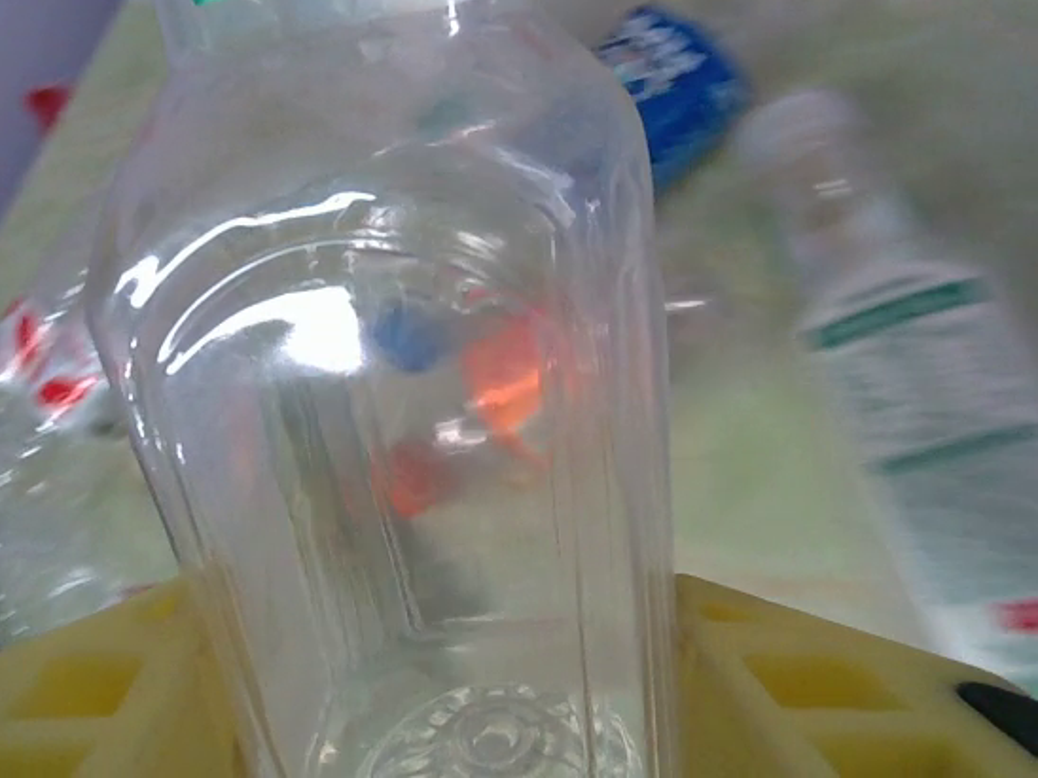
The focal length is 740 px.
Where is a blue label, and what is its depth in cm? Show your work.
Pixel: (690, 91)
Edge pixels: (612, 37), (714, 146)
Apparent span = √((714 - 612)² + (146 - 37)²) = 149 px
Real span ≈ 5.8 cm
Distance = focal length × real span / apparent span = 740 × 5.8 / 149 = 28.8 cm
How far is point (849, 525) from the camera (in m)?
0.23
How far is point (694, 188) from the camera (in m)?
0.30
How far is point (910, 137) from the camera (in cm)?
26.2
